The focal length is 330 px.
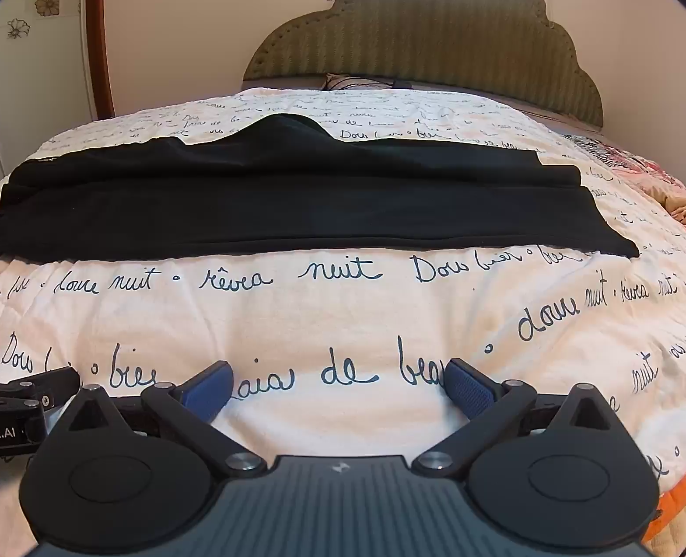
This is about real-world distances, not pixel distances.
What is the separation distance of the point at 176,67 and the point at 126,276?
1646 millimetres

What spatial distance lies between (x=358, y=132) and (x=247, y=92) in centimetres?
46.4

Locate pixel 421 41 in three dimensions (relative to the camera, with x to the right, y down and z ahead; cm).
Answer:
(37.8, -114.6, 124.9)

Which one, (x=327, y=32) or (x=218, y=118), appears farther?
(x=327, y=32)

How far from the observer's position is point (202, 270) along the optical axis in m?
0.153

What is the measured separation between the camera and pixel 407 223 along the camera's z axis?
0.183 metres

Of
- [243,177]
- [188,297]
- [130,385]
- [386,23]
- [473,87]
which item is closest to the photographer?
[130,385]

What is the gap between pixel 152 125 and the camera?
0.502 m

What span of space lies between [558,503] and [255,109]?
0.638 metres

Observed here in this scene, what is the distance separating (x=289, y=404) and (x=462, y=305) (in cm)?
8.0

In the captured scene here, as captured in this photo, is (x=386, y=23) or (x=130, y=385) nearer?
(x=130, y=385)

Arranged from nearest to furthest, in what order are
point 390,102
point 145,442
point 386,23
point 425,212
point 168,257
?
1. point 145,442
2. point 168,257
3. point 425,212
4. point 390,102
5. point 386,23

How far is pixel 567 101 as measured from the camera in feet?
4.631

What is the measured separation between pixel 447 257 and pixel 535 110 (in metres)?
1.848

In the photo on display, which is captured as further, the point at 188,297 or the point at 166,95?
the point at 166,95

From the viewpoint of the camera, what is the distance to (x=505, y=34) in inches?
47.10

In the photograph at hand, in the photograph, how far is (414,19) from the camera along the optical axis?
1174 millimetres

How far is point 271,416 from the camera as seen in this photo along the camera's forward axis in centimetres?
10.3

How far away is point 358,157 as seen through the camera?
9.23 inches

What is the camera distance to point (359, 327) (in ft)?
0.410

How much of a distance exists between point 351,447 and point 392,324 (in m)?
0.050

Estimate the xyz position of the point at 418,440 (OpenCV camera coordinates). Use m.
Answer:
(0.025, 0.054, 0.098)

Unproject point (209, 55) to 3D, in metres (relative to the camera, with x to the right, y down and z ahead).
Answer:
(-0.629, -1.076, 1.216)
